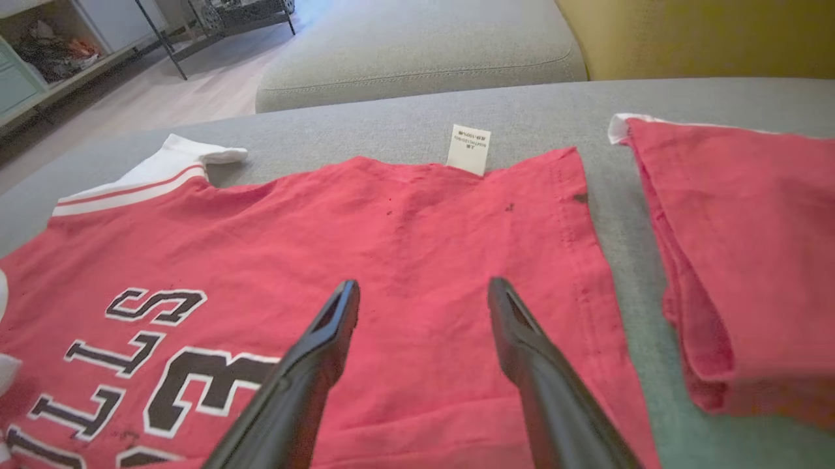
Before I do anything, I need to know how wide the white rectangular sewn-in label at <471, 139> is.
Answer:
1.0 inches
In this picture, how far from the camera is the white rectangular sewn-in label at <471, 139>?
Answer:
8.3 inches
